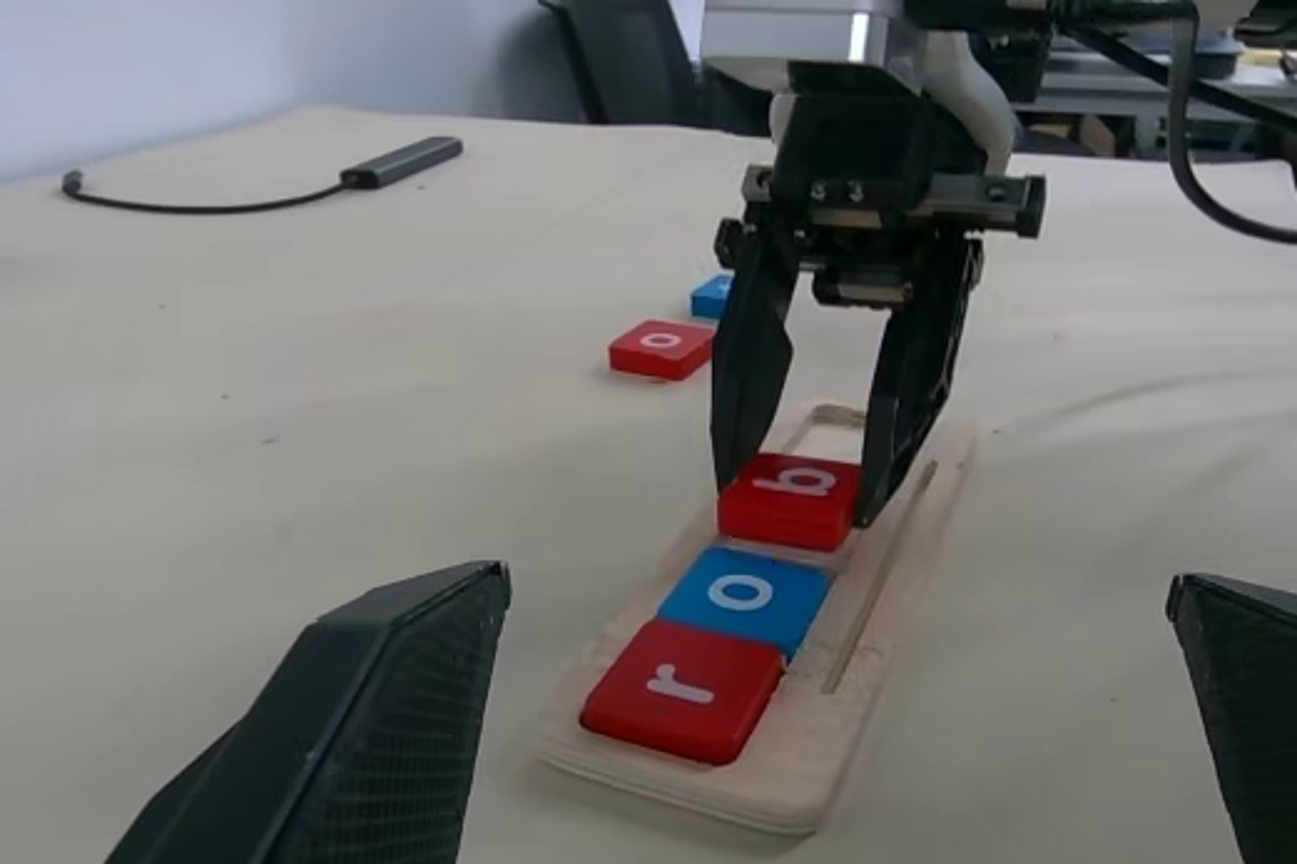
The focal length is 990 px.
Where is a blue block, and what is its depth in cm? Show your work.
Location: (763, 598)
Edge pixels: (686, 577), (812, 617)
Size in pixels = sqrt((812 - 686)^2 + (617 - 577)^2) = 132 px
Real size: about 3.4 cm
Depth = focal length * real size / size in pixels = 990 * 3.4 / 132 = 25.5 cm
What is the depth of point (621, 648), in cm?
23.1
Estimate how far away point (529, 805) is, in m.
0.203
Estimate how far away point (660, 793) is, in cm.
20.3
